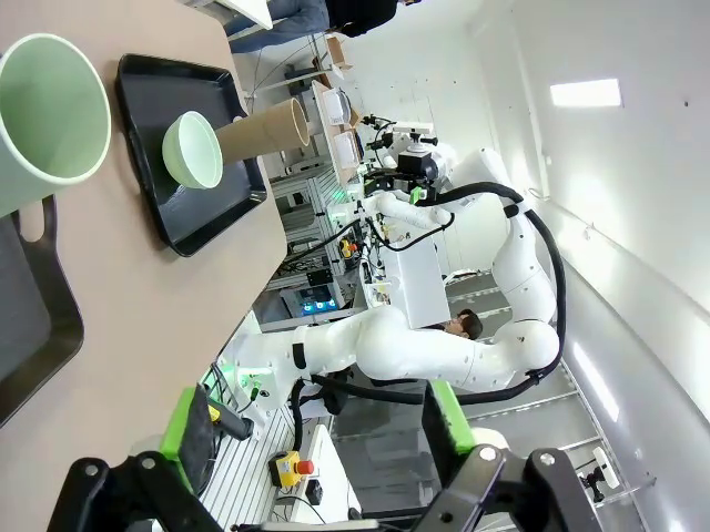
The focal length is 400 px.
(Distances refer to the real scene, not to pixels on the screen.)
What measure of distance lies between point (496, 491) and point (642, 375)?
3570 mm

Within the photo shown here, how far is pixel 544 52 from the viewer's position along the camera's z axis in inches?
124.61

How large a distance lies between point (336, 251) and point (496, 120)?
330.9 centimetres

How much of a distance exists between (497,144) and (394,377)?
457.6 centimetres

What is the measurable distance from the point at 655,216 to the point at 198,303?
3053 millimetres

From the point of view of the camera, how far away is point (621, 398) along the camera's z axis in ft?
9.538

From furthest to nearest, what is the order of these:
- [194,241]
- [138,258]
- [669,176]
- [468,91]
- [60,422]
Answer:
[468,91] → [669,176] → [194,241] → [138,258] → [60,422]

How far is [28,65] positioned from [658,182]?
3.195 m

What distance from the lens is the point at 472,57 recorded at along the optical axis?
424.3cm

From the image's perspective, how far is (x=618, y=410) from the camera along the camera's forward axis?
2.891m

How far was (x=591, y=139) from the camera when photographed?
2.865 meters

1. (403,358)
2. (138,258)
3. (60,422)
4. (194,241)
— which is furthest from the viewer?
(403,358)

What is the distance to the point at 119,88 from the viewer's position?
0.409 m

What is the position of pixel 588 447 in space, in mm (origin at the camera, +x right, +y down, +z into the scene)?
(2143, 1527, 2886)

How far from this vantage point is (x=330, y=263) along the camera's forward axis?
2.428 metres

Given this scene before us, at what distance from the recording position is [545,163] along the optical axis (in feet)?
12.154

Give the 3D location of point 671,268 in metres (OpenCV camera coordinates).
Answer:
(2.318, -0.043, 2.206)

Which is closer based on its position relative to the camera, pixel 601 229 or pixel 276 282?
pixel 276 282

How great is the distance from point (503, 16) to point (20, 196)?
4930mm

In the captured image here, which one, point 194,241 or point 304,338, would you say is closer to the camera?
point 194,241

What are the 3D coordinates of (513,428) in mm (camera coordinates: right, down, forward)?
(1553, 1431, 3348)

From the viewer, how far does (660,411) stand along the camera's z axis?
236.0 cm

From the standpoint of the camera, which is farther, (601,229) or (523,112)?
(523,112)
